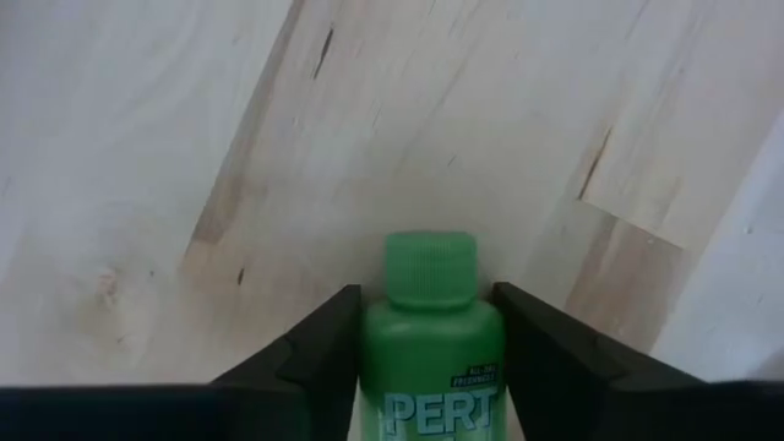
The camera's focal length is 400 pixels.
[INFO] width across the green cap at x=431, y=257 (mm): 21
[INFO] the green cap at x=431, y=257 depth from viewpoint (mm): 91
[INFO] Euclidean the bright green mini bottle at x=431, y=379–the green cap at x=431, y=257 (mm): 27
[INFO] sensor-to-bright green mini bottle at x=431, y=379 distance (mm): 88
